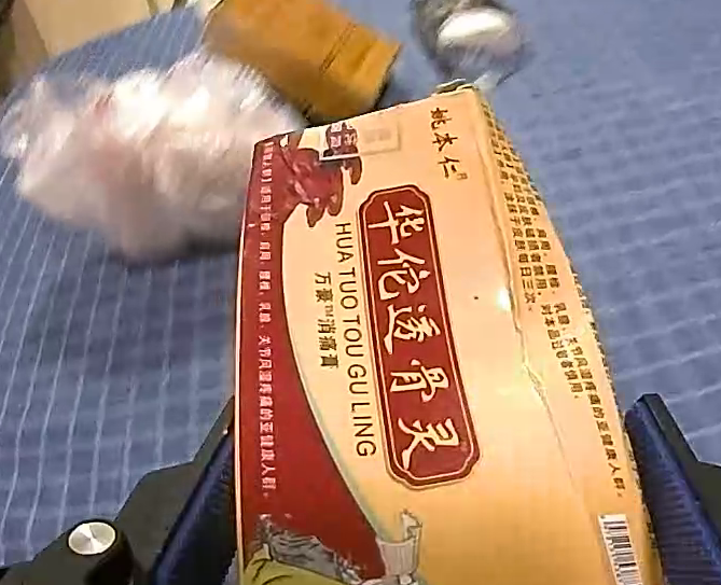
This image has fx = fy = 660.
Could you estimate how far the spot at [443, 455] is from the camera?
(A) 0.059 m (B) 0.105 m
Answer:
(B) 0.105 m
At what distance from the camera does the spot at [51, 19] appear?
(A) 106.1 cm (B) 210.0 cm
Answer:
(A) 106.1 cm
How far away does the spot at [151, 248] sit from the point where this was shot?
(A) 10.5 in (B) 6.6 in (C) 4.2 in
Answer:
(A) 10.5 in
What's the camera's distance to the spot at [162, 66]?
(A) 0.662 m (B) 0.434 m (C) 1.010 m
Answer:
(B) 0.434 m
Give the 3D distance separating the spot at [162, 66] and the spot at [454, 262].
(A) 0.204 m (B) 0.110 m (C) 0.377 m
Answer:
(C) 0.377 m
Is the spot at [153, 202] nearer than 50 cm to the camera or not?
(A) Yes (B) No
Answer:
(A) Yes
